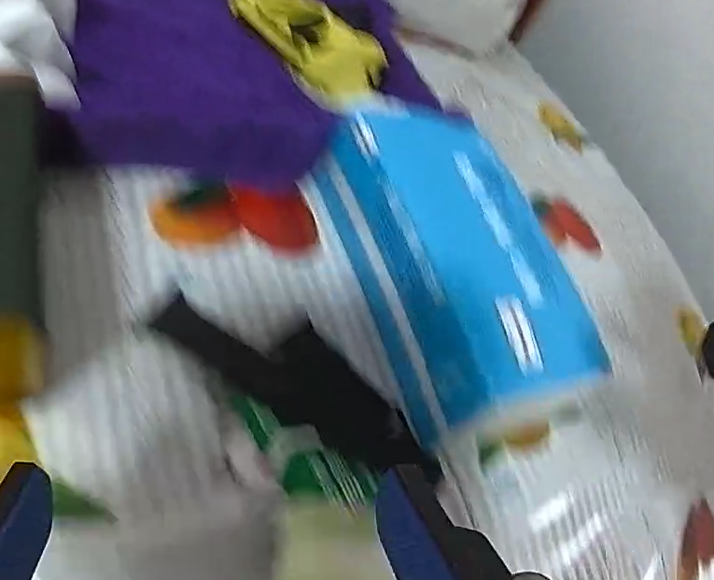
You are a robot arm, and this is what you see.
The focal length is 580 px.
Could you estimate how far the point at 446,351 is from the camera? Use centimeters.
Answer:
Maybe 22.6 centimeters.
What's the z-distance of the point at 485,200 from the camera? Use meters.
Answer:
I'd say 0.263 meters.
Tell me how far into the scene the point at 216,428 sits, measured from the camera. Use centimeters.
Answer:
Around 20.6 centimeters.
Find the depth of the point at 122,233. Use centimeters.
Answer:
Somewhere near 23.7 centimeters.
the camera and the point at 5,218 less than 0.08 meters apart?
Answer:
No
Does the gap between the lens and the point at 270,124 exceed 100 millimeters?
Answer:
Yes
